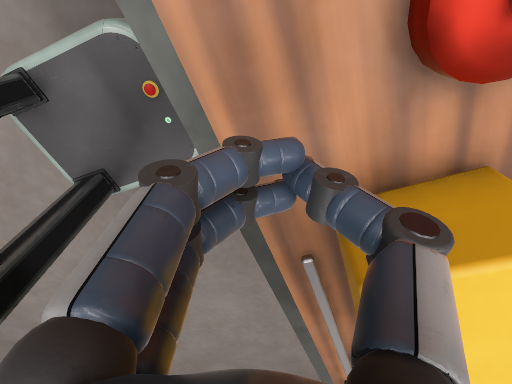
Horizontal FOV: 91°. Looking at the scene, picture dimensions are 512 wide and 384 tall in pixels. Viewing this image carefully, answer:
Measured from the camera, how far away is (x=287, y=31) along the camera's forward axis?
155 mm

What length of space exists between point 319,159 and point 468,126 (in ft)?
0.361

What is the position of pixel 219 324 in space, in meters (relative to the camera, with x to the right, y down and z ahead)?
(-0.293, 1.063, 2.015)

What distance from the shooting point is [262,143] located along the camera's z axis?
0.101m

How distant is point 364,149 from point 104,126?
0.859m

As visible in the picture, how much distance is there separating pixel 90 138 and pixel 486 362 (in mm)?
1024

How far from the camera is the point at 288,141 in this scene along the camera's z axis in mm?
106

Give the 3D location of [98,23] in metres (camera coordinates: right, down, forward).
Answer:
(-0.412, -0.440, 0.657)

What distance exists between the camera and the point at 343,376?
0.454m

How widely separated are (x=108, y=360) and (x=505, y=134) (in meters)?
0.268

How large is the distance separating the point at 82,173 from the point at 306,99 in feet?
3.268

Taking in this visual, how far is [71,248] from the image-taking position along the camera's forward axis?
1537 mm

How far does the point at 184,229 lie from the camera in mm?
67

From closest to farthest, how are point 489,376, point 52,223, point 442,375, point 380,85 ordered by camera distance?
point 442,375
point 380,85
point 489,376
point 52,223

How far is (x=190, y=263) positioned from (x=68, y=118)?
955 millimetres

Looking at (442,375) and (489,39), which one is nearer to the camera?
(442,375)

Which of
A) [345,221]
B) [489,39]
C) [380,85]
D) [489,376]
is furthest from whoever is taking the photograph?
[489,376]

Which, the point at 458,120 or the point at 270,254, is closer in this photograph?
the point at 458,120

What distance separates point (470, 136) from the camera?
191 millimetres

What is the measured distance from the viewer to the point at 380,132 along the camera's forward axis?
0.191 meters

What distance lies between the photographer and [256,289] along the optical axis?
5.687ft

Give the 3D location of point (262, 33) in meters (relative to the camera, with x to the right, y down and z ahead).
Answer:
(0.004, -0.099, 0.156)

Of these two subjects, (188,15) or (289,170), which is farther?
(188,15)
